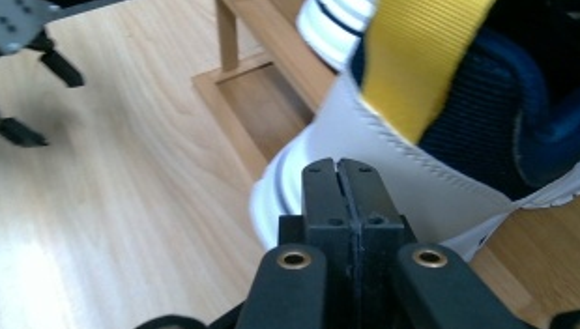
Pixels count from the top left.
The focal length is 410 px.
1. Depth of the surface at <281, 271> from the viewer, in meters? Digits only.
0.066
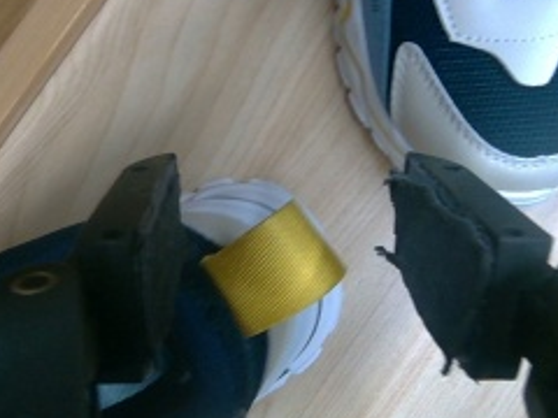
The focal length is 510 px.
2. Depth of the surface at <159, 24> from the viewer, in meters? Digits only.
0.214
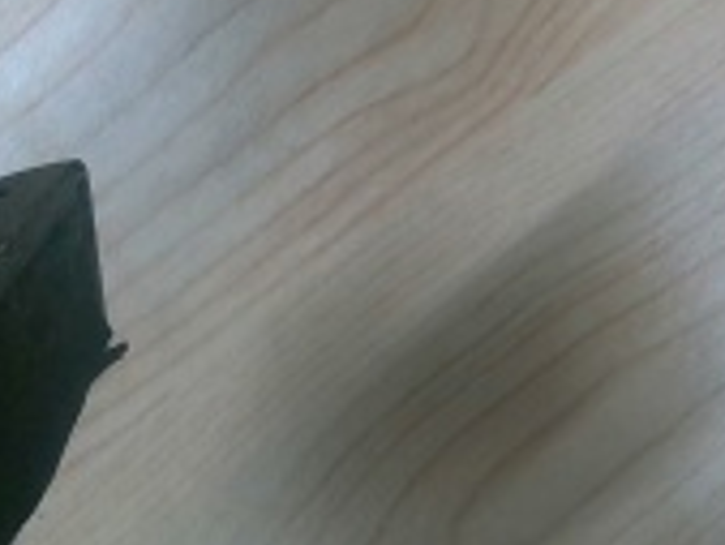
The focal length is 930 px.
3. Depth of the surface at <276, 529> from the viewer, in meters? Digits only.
0.137
